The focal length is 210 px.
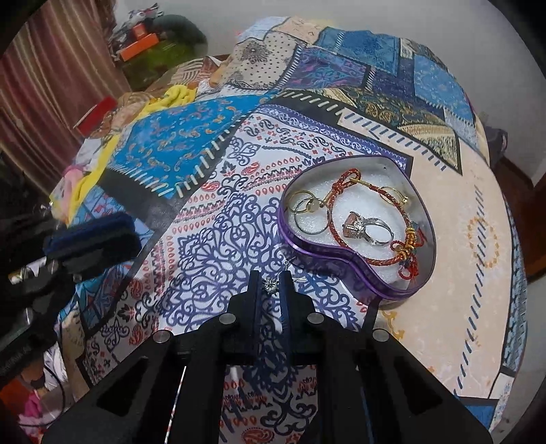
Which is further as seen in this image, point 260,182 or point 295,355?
point 260,182

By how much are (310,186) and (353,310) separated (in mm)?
82

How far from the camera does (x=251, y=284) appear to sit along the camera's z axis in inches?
4.17

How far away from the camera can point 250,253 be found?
136 millimetres

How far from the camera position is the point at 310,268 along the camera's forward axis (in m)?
0.13

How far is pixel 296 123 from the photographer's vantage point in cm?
19.4

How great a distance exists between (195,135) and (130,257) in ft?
0.60

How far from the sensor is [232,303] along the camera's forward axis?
9.2 cm

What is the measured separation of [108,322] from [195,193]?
139 mm

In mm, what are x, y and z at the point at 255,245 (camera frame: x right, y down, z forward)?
(-7, 13, 139)

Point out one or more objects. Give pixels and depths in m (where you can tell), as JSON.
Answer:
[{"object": "patterned bedspread", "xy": [212, 246], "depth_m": 0.142}, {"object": "heart-shaped tin", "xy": [355, 277], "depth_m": 0.107}, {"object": "red cord bracelet", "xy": [382, 218]}, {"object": "small silver earring", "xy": [271, 286], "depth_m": 0.127}]

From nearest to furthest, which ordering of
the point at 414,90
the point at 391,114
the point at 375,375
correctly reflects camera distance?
the point at 375,375
the point at 391,114
the point at 414,90

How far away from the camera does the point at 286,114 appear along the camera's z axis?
19.4 cm

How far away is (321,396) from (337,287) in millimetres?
81

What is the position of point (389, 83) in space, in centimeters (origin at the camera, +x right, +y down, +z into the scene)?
(30.7, -35.5, 36.9)

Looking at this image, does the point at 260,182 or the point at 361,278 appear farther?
the point at 260,182

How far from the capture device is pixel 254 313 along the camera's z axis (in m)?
0.08

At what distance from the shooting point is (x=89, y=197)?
18.1 centimetres
